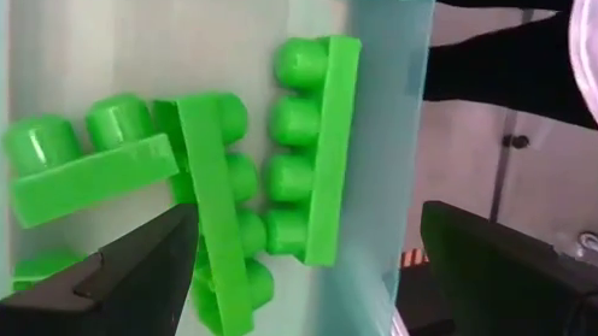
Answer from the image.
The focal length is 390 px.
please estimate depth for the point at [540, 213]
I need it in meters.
2.112 meters, roughly.

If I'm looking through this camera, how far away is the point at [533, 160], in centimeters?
About 197.6 centimeters.

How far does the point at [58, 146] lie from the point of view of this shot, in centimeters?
14.3 centimeters or so.

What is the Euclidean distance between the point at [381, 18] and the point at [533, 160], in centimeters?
Approximately 207.8 centimeters.

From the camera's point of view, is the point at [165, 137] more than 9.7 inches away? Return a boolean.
False

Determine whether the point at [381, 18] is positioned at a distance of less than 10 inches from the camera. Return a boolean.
True

